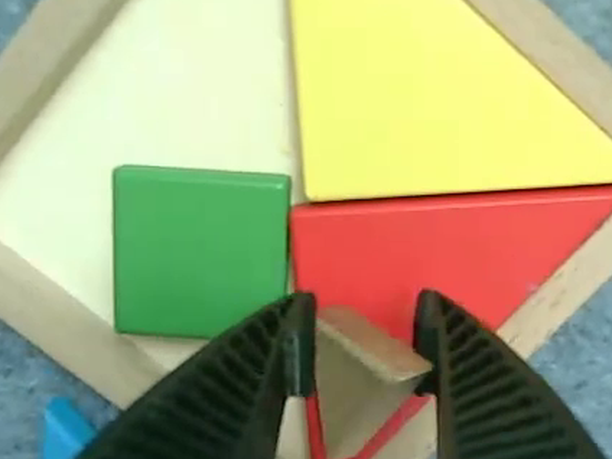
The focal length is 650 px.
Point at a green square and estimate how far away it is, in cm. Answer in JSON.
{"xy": [202, 247], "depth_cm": 13.3}
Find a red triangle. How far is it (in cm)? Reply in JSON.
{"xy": [488, 240], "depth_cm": 13.1}
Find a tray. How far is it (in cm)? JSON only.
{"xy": [58, 31], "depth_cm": 12.7}
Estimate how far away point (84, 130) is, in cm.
13.6
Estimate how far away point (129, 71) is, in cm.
13.3
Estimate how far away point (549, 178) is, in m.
0.129
